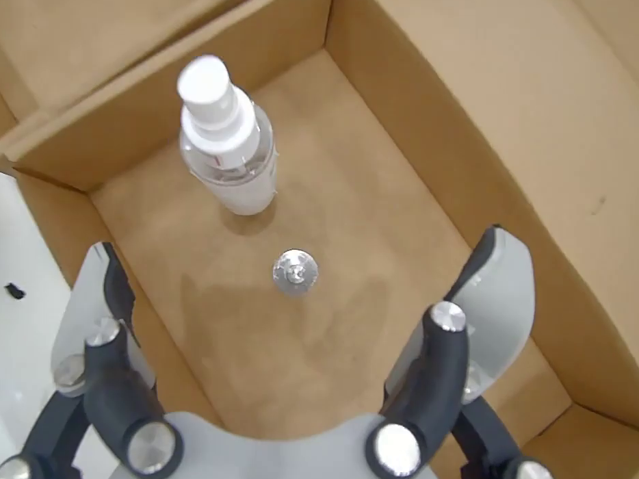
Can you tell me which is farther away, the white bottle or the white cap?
The white bottle
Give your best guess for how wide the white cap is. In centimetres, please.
1.4 cm
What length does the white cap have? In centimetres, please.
2.0 cm
